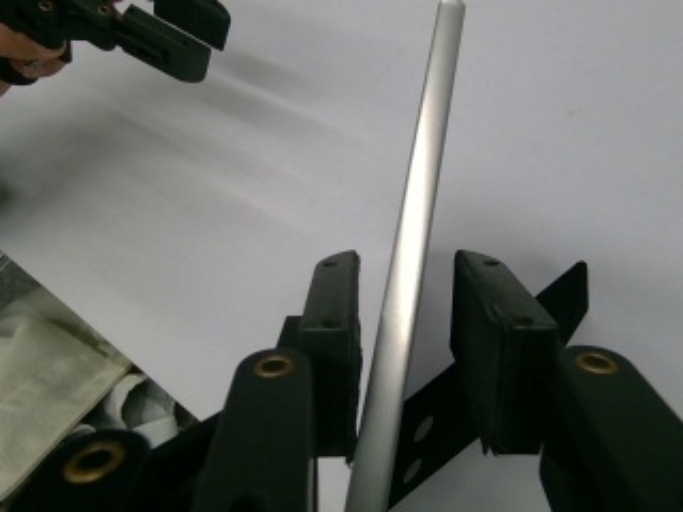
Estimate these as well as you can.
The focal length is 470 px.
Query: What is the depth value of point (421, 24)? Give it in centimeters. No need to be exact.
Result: ~32 centimeters
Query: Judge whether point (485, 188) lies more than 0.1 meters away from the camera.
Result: Yes
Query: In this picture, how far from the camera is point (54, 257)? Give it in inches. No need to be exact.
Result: ~13 inches
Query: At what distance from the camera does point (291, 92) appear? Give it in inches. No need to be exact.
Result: ~13 inches
